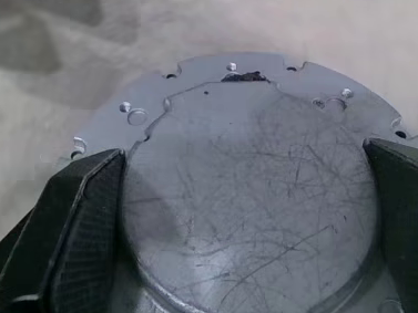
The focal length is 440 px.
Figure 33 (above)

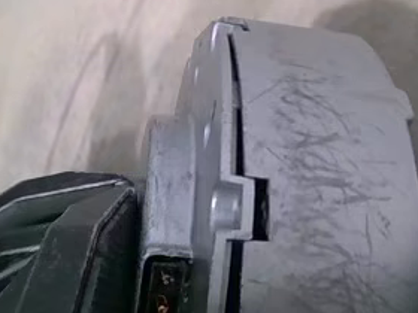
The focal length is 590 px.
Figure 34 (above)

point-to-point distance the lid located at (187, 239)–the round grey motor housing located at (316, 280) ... 20 mm
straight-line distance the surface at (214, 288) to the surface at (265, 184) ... 16 mm
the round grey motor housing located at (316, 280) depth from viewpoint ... 77 mm
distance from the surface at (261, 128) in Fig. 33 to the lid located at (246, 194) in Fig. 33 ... 18 mm
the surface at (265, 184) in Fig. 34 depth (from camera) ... 82 mm
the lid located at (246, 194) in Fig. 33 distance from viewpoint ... 94 mm
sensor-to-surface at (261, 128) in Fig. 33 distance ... 103 mm
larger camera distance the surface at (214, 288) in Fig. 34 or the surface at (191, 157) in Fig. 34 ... the surface at (191, 157) in Fig. 34
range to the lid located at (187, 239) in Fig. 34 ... 87 mm
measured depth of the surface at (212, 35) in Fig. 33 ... 179 mm
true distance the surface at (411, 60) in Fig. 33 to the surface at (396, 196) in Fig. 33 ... 104 mm
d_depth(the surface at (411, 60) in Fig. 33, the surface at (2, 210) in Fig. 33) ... 38 mm
